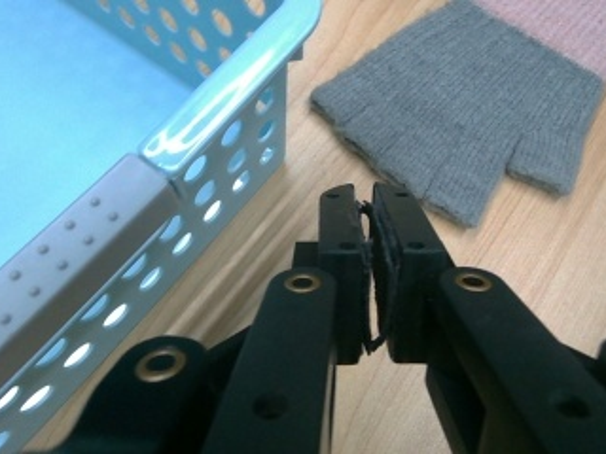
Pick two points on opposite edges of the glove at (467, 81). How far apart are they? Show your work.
True size ≈ 10.2 cm
Edge pixels: (382, 46), (586, 131)
Apparent size = √((586 - 382)² + (131 - 46)²) = 221 px
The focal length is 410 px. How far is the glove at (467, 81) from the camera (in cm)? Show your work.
Distance from the camera = focal length · true size / apparent size = 410 · 10.2 / 221 = 18.9 cm
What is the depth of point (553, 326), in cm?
15.9
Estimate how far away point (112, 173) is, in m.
0.079
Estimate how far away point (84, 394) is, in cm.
13.6
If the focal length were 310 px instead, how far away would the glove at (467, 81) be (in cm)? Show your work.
Distance from the camera = focal length · true size / apparent size = 310 · 10.2 / 221 = 14.3 cm
